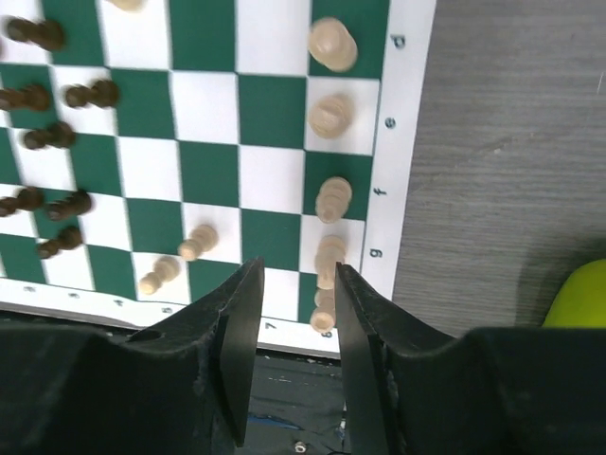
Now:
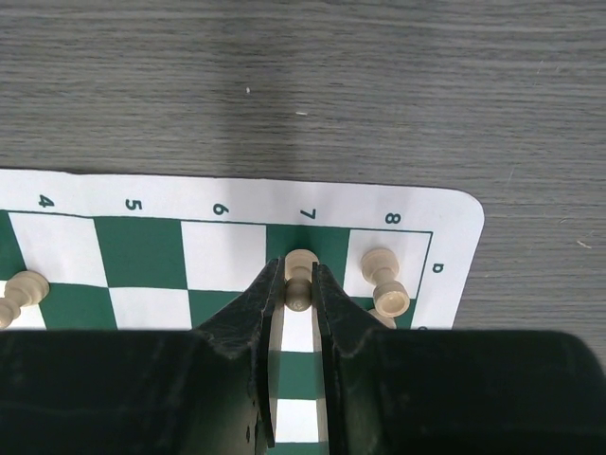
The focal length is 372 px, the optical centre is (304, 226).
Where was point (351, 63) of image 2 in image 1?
out of view
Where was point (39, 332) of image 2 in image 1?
on the gripper
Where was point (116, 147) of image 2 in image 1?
out of view
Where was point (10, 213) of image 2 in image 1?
out of view
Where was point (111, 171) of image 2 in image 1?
out of view
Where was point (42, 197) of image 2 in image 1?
out of view
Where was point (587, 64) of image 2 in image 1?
out of view
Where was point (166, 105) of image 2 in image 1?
out of view
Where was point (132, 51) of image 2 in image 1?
out of view
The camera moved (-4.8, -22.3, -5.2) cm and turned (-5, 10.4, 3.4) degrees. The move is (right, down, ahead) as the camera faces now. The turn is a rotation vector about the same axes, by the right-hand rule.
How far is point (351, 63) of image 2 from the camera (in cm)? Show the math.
Match in image 1: out of view, so can't triangulate
Estimated depth ~ 13.5 cm
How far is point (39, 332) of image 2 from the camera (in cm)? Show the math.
Match in image 1: it moves with the camera, so can't triangulate
Estimated depth ~ 3.5 cm
